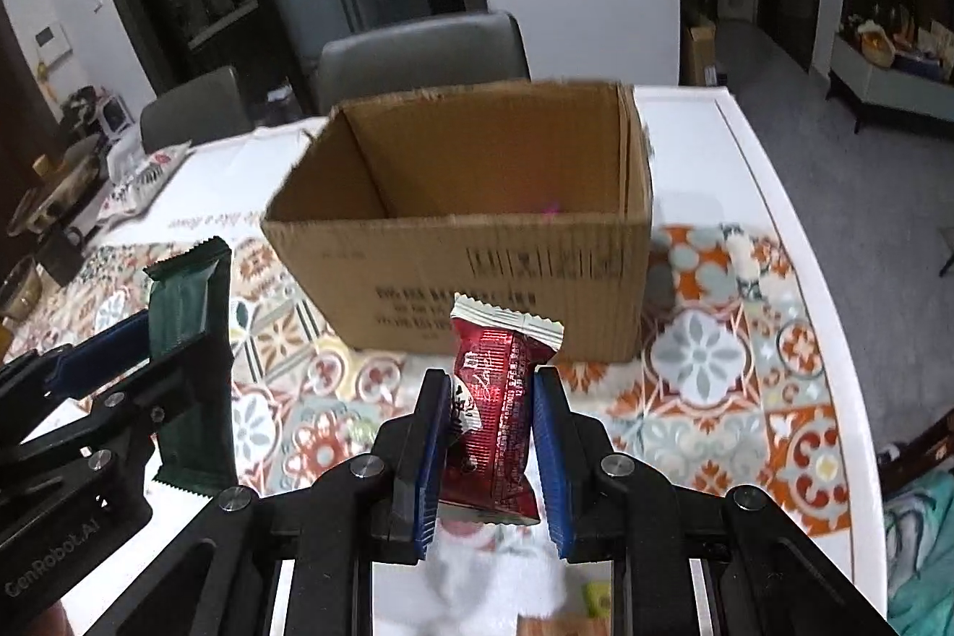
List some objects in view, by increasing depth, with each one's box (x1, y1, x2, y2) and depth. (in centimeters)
brown cardboard box: [262, 82, 652, 361], 38.7 cm
white plastic package: [98, 142, 190, 226], 61.4 cm
gray chair: [315, 12, 530, 113], 64.6 cm
gray chair: [139, 66, 254, 153], 81.6 cm
brown cardboard box: [681, 15, 718, 87], 125.3 cm

